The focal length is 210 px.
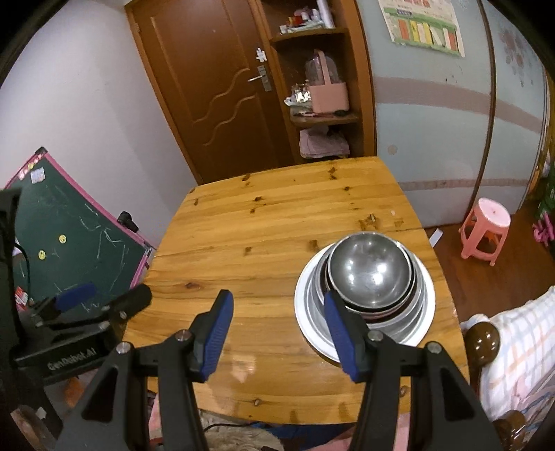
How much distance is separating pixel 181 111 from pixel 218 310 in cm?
167.7

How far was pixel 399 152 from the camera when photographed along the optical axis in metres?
0.815

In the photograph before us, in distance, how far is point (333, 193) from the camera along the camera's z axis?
1.678 ft

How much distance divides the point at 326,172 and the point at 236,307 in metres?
0.440

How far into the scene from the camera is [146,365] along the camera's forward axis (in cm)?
6.2

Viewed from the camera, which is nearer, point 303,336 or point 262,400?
point 262,400

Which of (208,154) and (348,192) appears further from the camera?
(208,154)

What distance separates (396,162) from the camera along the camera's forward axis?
857 millimetres

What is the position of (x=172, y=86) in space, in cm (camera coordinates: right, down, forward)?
(-76.8, -109.8, 110.6)

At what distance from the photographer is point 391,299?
221 millimetres

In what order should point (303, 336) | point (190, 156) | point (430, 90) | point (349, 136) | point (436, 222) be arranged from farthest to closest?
point (190, 156)
point (436, 222)
point (349, 136)
point (430, 90)
point (303, 336)

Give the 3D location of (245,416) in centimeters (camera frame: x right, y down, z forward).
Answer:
(-4.7, 25.9, 22.5)

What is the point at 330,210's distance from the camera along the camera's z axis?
47.2 centimetres

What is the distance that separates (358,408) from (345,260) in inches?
8.30

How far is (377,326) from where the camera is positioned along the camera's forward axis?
215mm

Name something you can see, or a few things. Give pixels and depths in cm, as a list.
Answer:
- glossy wooden table (264, 243): 45.1 cm

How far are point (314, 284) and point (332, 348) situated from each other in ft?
0.347

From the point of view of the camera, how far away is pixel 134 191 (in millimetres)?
1022
